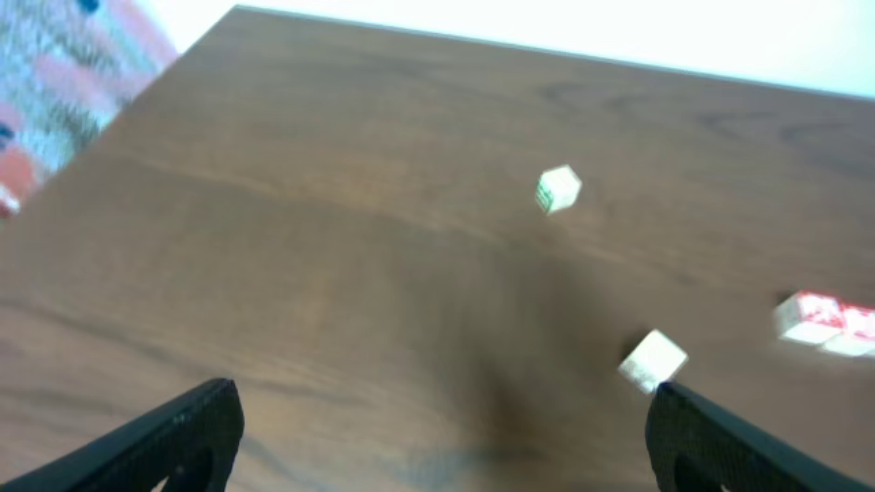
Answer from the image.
(1) How far to go forward till I'm level with the block @ 658,357?
1. 19.5 centimeters 2. 29.5 centimeters
Solution: 1.
(2) If the gripper were to line up with the cube @ 557,192, would it shift left or right?
1. right 2. left
Solution: 1.
(3) How far must you still advance to be level with the cube @ 557,192?
1. 34.8 centimeters 2. 59.4 centimeters
Solution: 1.
(4) Sideways adjustment for the block @ 658,357?
1. left 16.6 centimeters 2. right 16.6 centimeters
Solution: 2.
